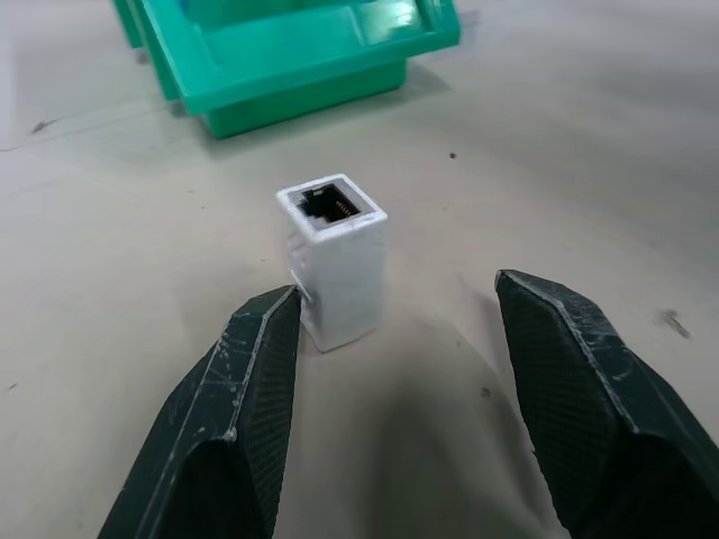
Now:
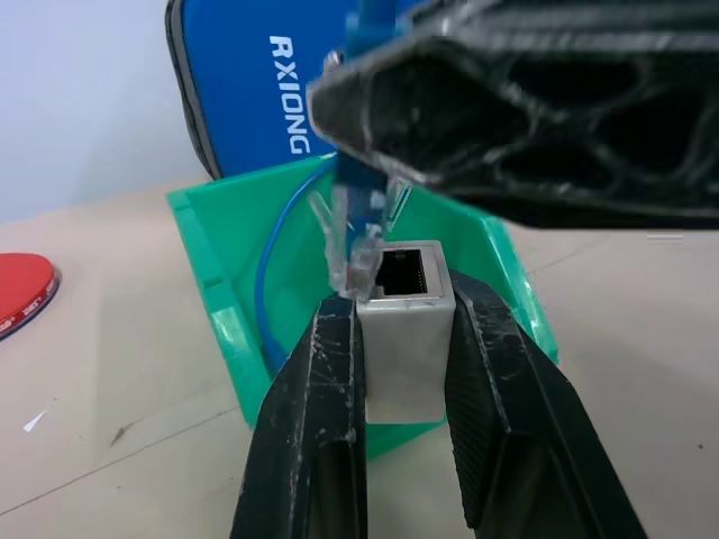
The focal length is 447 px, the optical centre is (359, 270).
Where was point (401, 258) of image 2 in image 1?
on the gripper
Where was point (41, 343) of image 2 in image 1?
out of view
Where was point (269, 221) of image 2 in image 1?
out of view
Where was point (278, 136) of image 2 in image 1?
out of view
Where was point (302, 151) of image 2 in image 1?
out of view
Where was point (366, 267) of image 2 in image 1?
moved
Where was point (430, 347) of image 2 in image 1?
moved
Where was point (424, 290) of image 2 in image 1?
on the gripper
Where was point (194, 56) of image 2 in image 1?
out of view
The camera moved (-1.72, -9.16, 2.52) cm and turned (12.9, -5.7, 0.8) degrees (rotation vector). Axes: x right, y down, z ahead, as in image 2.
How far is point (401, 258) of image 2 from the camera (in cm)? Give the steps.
Same point in image 1: it moves with the camera, so can't triangulate
Depth ≈ 8.8 cm
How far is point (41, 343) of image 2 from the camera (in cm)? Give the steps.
Same point in image 1: out of view, so can't triangulate
Depth ≈ 27.1 cm
